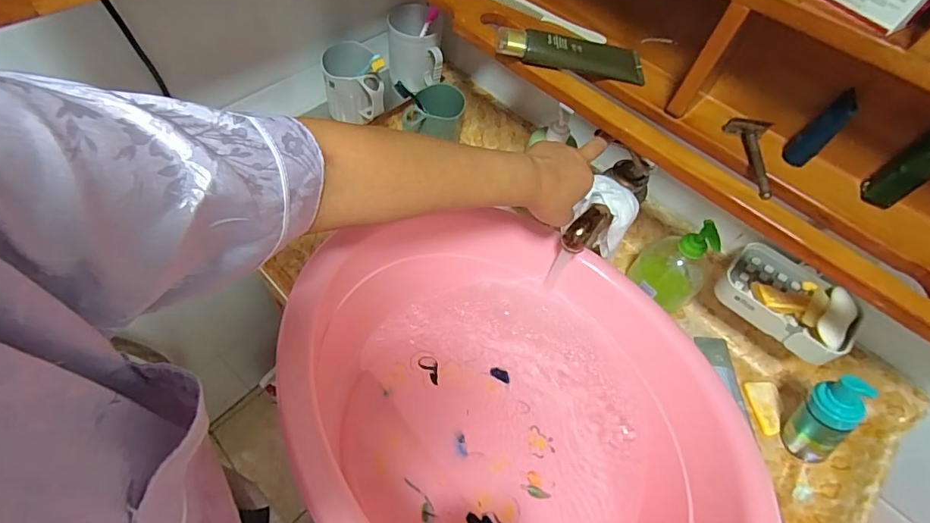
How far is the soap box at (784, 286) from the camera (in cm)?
55.8
